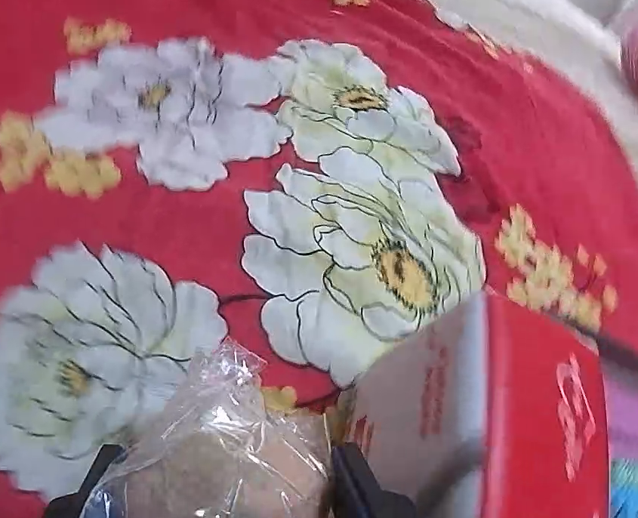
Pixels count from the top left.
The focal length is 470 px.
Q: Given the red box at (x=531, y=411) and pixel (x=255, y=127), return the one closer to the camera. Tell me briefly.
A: Closer: the red box at (x=531, y=411)
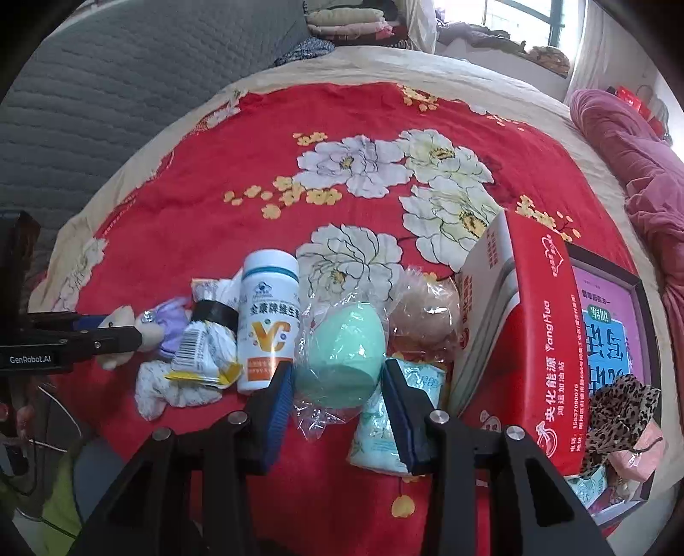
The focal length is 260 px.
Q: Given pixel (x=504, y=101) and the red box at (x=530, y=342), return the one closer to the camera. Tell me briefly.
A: Closer: the red box at (x=530, y=342)
